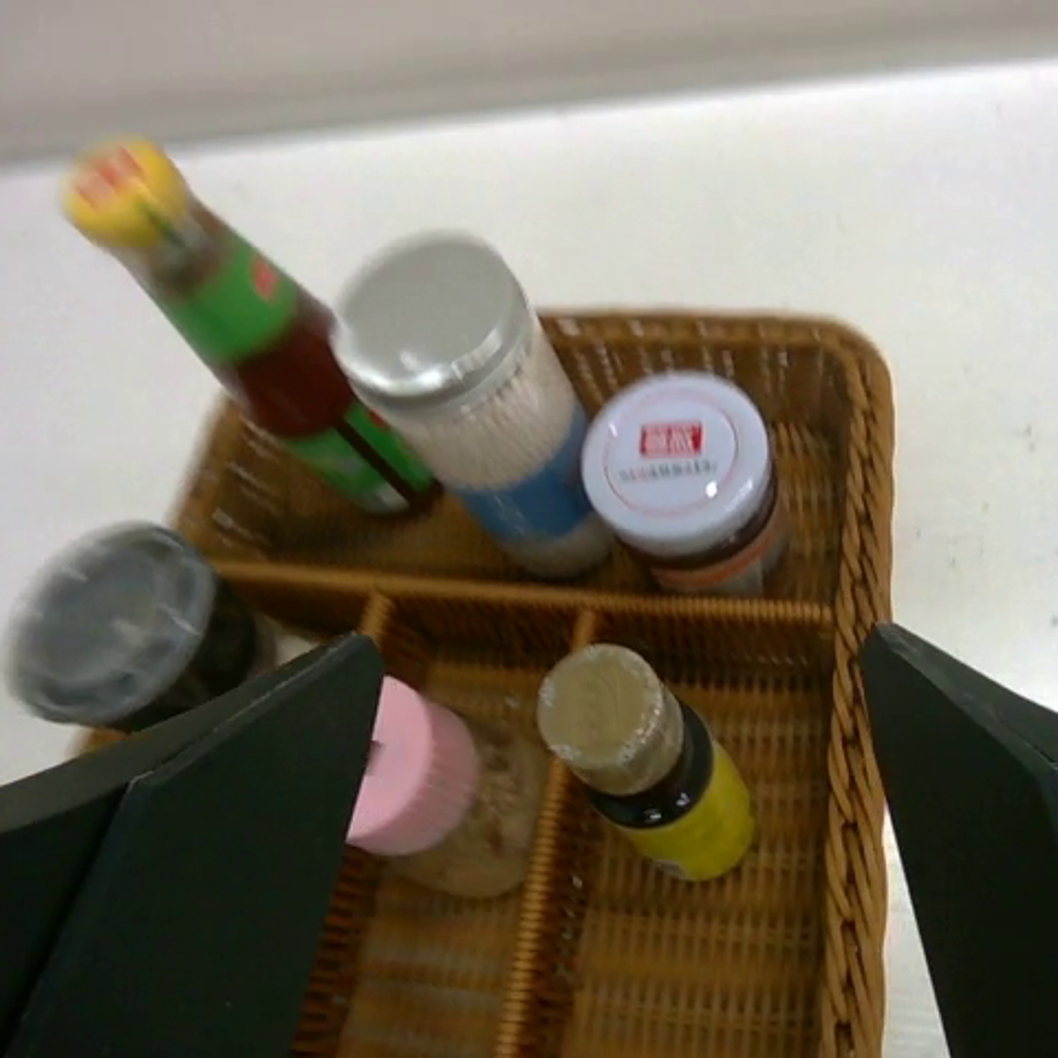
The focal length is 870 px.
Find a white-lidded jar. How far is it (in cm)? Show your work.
Pixel: (675, 463)
Edge pixels: (657, 375), (705, 590)
Size in the image = sqrt((705 - 657)**2 + (590 - 375)**2) = 220 px
Actual size ~ 7.5 cm
Distance from the camera = focal length * actual size / size in the image = 870 * 7.5 / 220 = 29.7 cm
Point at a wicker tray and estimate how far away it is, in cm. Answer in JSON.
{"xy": [611, 959], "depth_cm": 30.6}
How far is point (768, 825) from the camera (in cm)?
31.5
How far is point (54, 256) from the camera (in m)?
0.56
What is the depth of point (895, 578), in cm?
35.6
